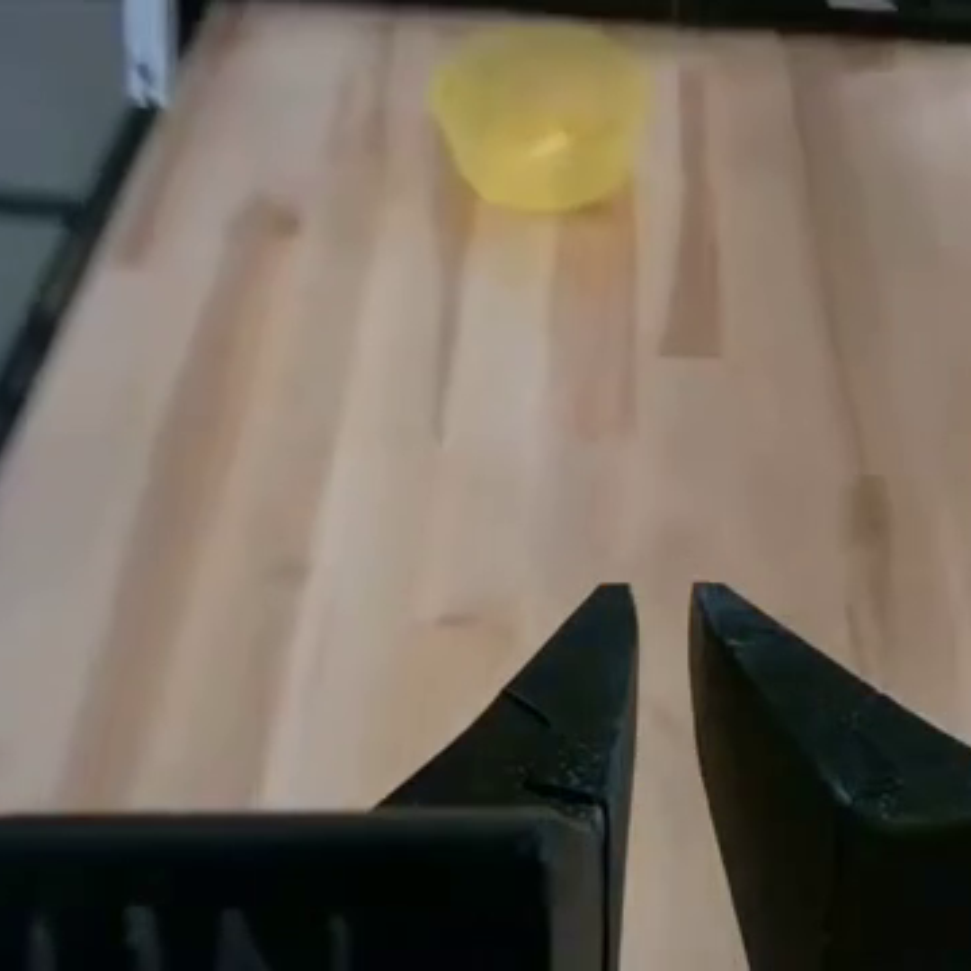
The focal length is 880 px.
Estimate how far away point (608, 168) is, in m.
0.47
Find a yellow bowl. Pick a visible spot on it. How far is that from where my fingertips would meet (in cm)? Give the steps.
Where the fingertips would meet: pixel (679, 633), depth: about 10.9 cm
Yellow bowl: pixel (535, 114), depth: about 49.6 cm
Forward = object depth - fingertip depth = 49.6 - 10.9 = 38.7 cm
Right of the fingertips: about -4.3 cm
Down from the fingertips: about -22.6 cm
Distance = sqrt(forward^2 + right^2 + down^2) = sqrt(38.7^2 + (-4.3)^2 + (-22.6)^2) = 45.0 cm
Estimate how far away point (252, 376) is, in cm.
40.8
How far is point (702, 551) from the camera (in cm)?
37.0
